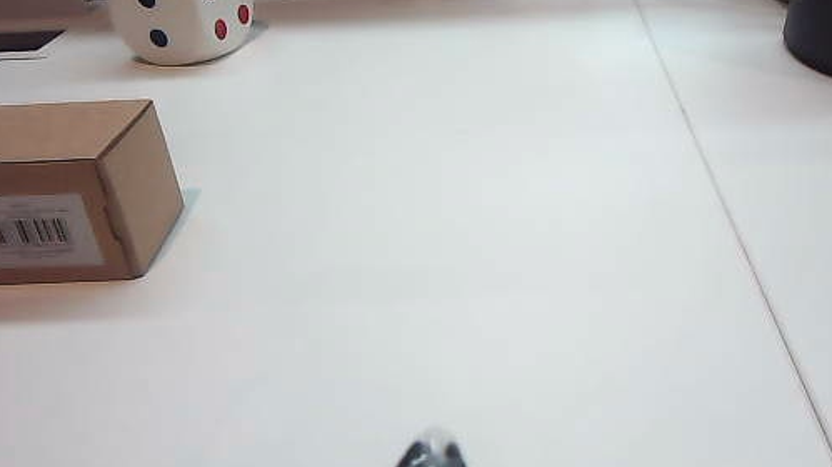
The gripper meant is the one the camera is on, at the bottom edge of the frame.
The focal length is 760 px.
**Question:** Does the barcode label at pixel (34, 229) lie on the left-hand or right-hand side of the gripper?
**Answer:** left

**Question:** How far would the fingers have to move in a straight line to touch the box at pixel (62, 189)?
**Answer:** 317 mm

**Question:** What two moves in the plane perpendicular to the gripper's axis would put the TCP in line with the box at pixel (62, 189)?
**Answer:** left by 197 mm, down by 115 mm

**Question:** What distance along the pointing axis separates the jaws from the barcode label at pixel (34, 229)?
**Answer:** 218 mm

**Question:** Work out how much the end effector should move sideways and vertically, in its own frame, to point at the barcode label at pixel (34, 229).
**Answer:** left by 216 mm, down by 137 mm

